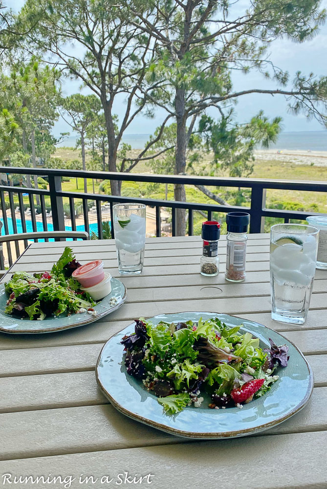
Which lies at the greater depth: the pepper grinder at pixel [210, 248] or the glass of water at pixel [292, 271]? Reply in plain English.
The pepper grinder sits farther back.

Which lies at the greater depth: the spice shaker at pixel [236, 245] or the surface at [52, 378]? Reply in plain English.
The spice shaker at pixel [236, 245] sits farther back.

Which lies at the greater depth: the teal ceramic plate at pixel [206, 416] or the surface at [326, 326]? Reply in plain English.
The surface at [326, 326] sits farther back.

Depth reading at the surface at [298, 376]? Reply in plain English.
It's about 0.745 m away.

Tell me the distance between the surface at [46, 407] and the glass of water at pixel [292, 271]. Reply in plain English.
Roughly 0.441 m in a straight line.

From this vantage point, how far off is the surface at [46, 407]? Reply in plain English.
0.719 m or so.

